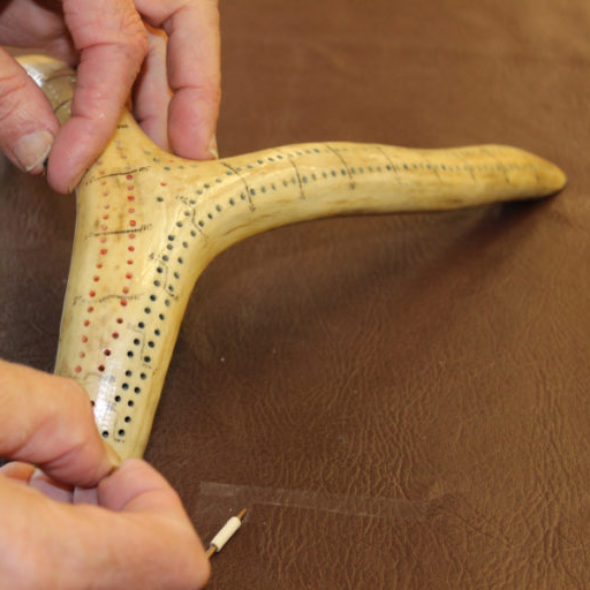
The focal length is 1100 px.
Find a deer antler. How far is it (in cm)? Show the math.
Position in the image: (213, 213)
Endpoints: (66, 296), (541, 158)
Size in pixels = sqrt((541 - 66)**2 + (296 - 158)**2) = 495 px
Physical size ~ 16.5 cm
Depth = focal length * physical size / size in pixels = 1100 * 16.5 / 495 = 36.7 cm
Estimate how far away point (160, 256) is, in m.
0.355
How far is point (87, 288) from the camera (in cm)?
34.8
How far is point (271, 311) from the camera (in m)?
0.403
